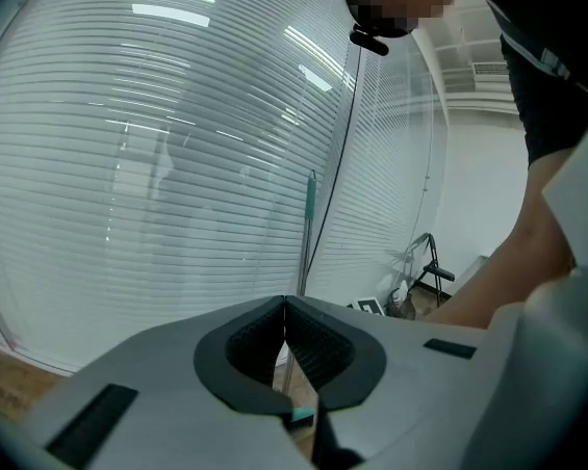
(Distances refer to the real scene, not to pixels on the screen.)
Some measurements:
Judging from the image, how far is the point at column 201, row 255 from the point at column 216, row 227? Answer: Approximately 7.3 cm.
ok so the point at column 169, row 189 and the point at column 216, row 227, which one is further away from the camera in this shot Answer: The point at column 216, row 227.
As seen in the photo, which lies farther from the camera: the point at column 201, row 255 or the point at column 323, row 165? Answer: The point at column 323, row 165.
